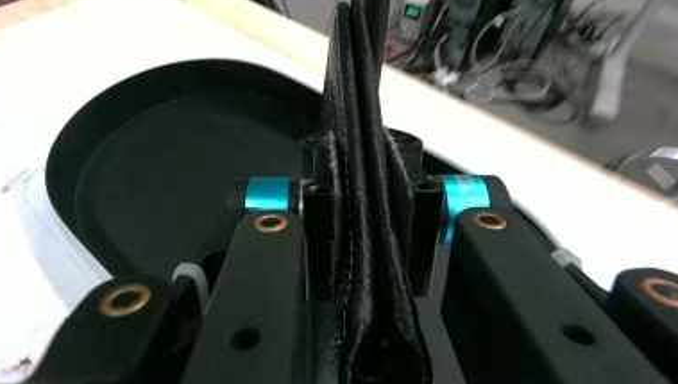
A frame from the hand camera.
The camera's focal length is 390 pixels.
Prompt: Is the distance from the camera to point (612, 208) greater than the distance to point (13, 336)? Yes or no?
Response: Yes

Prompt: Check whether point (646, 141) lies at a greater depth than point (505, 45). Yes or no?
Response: No

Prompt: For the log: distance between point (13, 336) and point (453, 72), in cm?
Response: 150

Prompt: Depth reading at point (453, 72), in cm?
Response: 146

